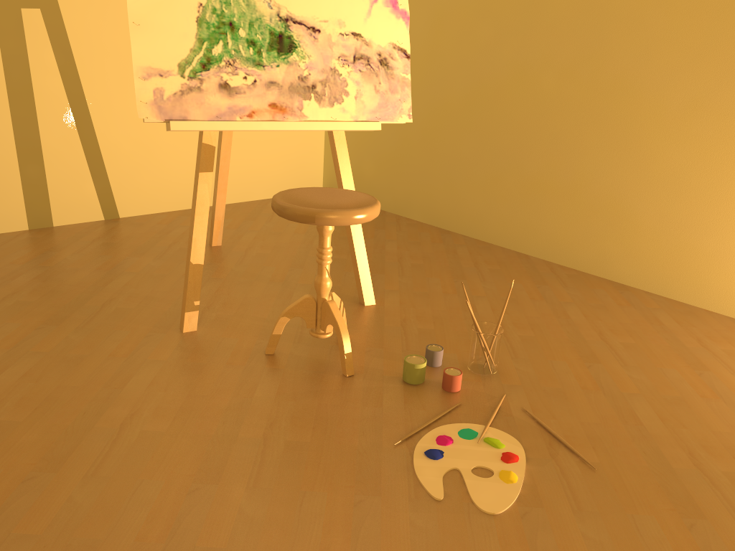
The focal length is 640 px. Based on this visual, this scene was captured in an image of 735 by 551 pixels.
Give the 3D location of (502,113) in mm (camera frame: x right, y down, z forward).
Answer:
(728, -871, 3426)

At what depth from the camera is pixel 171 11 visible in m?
2.08

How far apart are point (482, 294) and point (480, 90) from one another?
4.21ft

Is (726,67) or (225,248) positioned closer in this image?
(726,67)

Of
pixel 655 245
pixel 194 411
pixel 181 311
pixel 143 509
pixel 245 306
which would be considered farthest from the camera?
pixel 655 245

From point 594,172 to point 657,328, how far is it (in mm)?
886

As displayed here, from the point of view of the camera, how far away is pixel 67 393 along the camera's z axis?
6.12 ft

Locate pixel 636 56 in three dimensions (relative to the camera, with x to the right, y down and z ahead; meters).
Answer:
(1.21, -0.99, 2.86)

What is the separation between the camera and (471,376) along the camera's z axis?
2.12m

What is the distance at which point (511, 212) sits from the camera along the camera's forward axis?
138 inches

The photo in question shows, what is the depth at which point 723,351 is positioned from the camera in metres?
2.44

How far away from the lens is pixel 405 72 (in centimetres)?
251

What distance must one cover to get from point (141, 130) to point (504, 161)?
2.04 m

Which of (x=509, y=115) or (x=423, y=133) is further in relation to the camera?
(x=423, y=133)

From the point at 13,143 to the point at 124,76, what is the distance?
0.68 metres

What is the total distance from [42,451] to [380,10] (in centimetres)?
189

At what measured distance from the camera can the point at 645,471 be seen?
1682mm

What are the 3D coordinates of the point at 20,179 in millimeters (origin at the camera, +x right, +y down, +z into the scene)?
(-1772, -489, 3250)

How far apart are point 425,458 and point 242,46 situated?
58.9 inches

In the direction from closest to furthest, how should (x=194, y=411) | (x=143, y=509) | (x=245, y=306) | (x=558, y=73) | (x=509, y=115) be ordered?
(x=143, y=509), (x=194, y=411), (x=245, y=306), (x=558, y=73), (x=509, y=115)

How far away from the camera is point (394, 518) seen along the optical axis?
1453mm

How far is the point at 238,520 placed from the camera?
4.64 ft

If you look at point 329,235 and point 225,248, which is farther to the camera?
point 225,248
